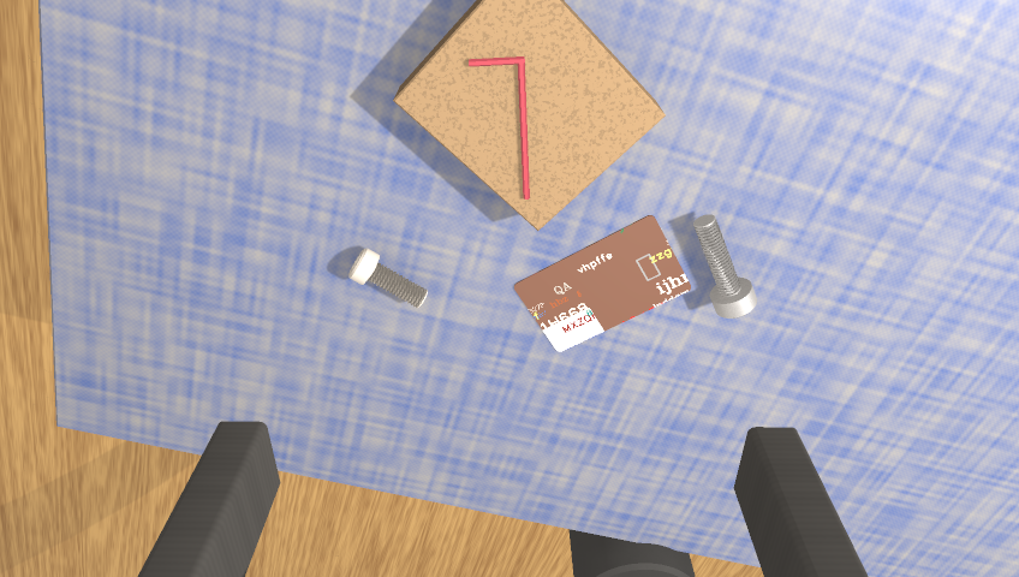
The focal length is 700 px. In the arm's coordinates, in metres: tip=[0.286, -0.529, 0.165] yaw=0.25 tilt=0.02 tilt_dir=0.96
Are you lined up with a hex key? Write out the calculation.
Hex key: pixel (522, 108)
Going straight down, the gripper lands at: (504, 83)
Error right in the picture ≈ 0.008 m
Error up in the picture ≈ -0.010 m
Picture right, in the arm's axes = (cos(yaw), sin(yaw)) = (cos(0.25), sin(0.25)) = (0.969, 0.247)
Picture up, in the arm's axes = (-sin(yaw), cos(yaw)) = (-0.247, 0.969)
Move = error right × picture right + error up × picture up = 0.008 × (0.969, 0.247) + (-0.010) × (-0.247, 0.969) = (0.010, -0.008) m
New position = tip + move = (0.286, -0.529) + (0.010, -0.008) = (0.296, -0.537) m
Distance to move = √(0.010² + (-0.008)²) = 0.013 m
Lined up (within 0.02 m)? 0.013 < 0.02, so yes
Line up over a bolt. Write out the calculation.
Bolt: pixel (386, 278)
Going straight down, the gripper lands at: (504, 83)
Error right in the picture ≈ -0.063 m
Error up in the picture ≈ -0.106 m
Picture right, in the arm's axes = (cos(yaw), sin(yaw)) = (cos(0.25), sin(0.25)) = (0.969, 0.247)
Picture up, in the arm's axes = (-sin(yaw), cos(yaw)) = (-0.247, 0.969)
Move = error right × picture right + error up × picture up = -0.063 × (0.969, 0.247) + (-0.106) × (-0.247, 0.969) = (-0.035, -0.118) m
New position = tip + move = (0.286, -0.529) + (-0.035, -0.118) = (0.251, -0.647) m
Distance to move = √((-0.035)² + (-0.118)²) = 0.123 m
Lined up before moving (within 0.02 m)? 0.123 ≥ 0.02, so no
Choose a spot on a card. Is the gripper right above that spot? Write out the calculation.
Card: pixel (603, 284)
Going straight down, the gripper lands at: (504, 83)
Error right in the picture ≈ 0.055 m
Error up in the picture ≈ -0.117 m
Picture right, in the arm's axes = (cos(yaw), sin(yaw)) = (cos(0.25), sin(0.25)) = (0.969, 0.247)
Picture up, in the arm's axes = (-sin(yaw), cos(yaw)) = (-0.247, 0.969)
Move = error right × picture right + error up × picture up = 0.055 × (0.969, 0.247) + (-0.117) × (-0.247, 0.969) = (0.082, -0.100) m
New position = tip + move = (0.286, -0.529) + (0.082, -0.100) = (0.368, -0.629) m
Distance to move = √(0.082² + (-0.100)²) = 0.129 m
Lined up (within 0.02 m)? 0.129 ≥ 0.02, so no
